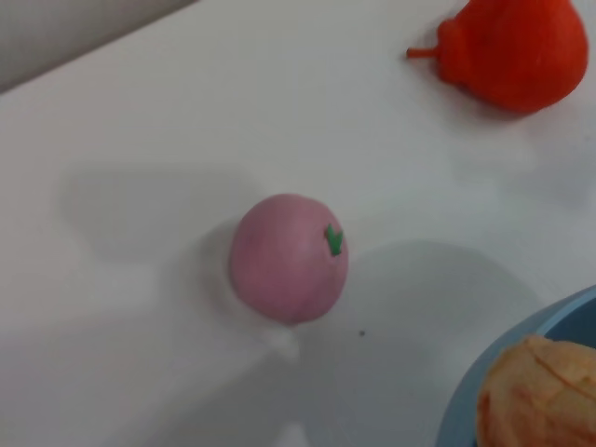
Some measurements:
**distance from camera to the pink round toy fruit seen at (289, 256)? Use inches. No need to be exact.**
about 10 in

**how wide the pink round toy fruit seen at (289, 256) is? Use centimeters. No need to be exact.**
about 6 cm

